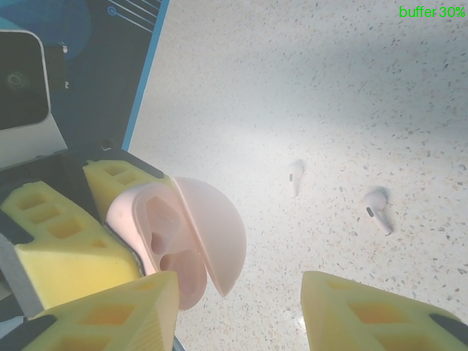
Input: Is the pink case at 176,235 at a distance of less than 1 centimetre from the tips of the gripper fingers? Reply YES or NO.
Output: NO
